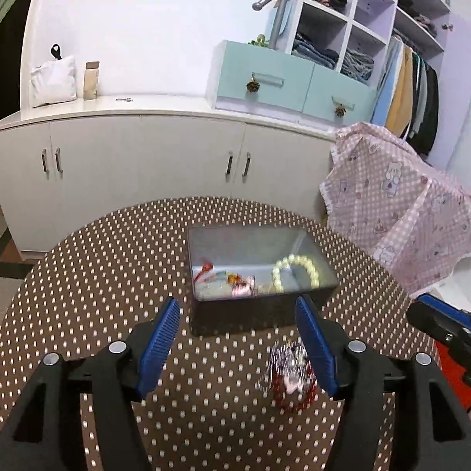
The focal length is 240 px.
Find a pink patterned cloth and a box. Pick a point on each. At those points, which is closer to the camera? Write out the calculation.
Pink patterned cloth: at (408, 213), depth: about 61.3 cm
Box: at (245, 250), depth: about 28.4 cm
Compare the depths: 28.4 < 61.3
Answer: box
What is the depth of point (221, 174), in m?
0.907
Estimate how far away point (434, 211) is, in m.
0.626
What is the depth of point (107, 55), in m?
0.808
